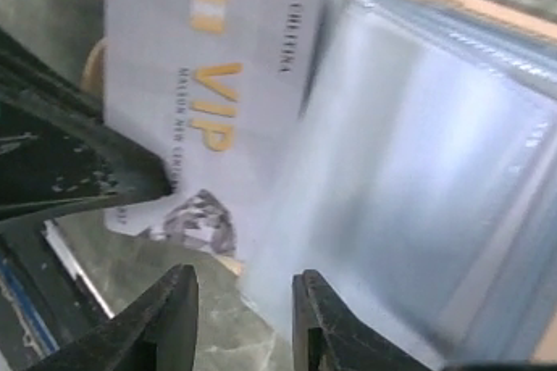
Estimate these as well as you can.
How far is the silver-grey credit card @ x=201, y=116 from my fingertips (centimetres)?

4.9cm.

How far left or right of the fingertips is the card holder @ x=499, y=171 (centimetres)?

Right by 5.1cm.

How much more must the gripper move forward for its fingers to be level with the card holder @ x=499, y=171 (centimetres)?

0.6cm.

